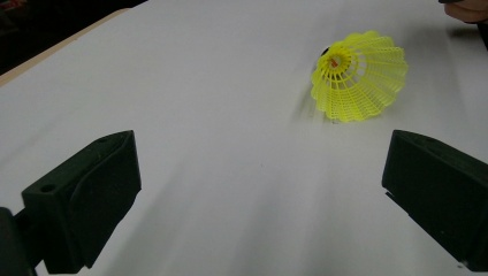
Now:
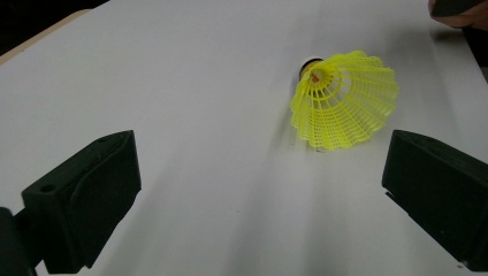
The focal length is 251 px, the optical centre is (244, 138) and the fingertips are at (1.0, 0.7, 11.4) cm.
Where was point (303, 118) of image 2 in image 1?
[322, 94]
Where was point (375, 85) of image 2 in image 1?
[387, 66]
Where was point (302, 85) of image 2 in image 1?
[322, 66]
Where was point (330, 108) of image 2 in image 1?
[347, 89]
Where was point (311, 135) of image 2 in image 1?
[328, 108]
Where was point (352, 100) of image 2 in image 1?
[367, 81]
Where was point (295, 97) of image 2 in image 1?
[315, 72]
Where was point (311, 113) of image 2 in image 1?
[329, 91]
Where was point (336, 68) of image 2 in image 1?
[353, 53]
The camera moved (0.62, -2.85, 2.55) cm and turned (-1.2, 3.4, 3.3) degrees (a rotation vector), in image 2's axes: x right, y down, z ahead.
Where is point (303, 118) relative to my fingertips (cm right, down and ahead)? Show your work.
In image 1: (322, 94)
Lens distortion: small
With the camera's turn undone = (322, 94) rotated by (1.2, -3.4, -3.3) degrees = (303, 85)
Parallax in y = 85 - 118 = -33 px
Pixels from centre = 85 - 138 = -53 px
Depth = (focal length × move down - pixels from centre × move ahead) / parallax = (251 × (-2.85) - (-53) × 2.55) / (-33) = (-715.35 - (-135.15)) / (-33) = -580.2 / (-33) = 17.6 cm
Right of the camera = (x - centre x) × depth / focal length = (303 - 244) × 17.6 / 251 = 4.1 cm
Down from the camera = (y - centre y) × depth / focal length = (118 - 138) × 17.6 / 251 = -1.4 cm
From the fingertips = (right, down, depth) - fingertips = (4.1, -1.4, 17.6) - (1.0, 0.7, 11.4) = (3.1, -2.1, 6.2) cm
Between the fingers? no
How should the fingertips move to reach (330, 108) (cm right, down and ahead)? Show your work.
In image 1: (347, 89)
Lens distortion: small
With the camera's turn undone = (347, 89) rotated by (1.2, -3.4, -3.3) degrees = (327, 79)
Parallax in y = 79 - 108 = -29 px
Pixels from centre = 79 - 138 = -59 px
Depth = (focal length × move down - pixels from centre × move ahead) / parallax = (251 × (-2.85) - (-59) × 2.55) / (-29) = (-715.35 - (-150.45)) / (-29) = -564.9 / (-29) = 19.5 cm
Right of the camera = (x - centre x) × depth / focal length = (330 - 244) × 19.5 / 251 = 6.7 cm
Down from the camera = (y - centre y) × depth / focal length = (108 - 138) × 19.5 / 251 = -2.3 cm
From the fingertips = (right, down, depth) - fingertips = (6.7, -2.3, 19.5) - (1.0, 0.7, 11.4) = (5.7, -3.0, 8.1) cm
Between the fingers? no
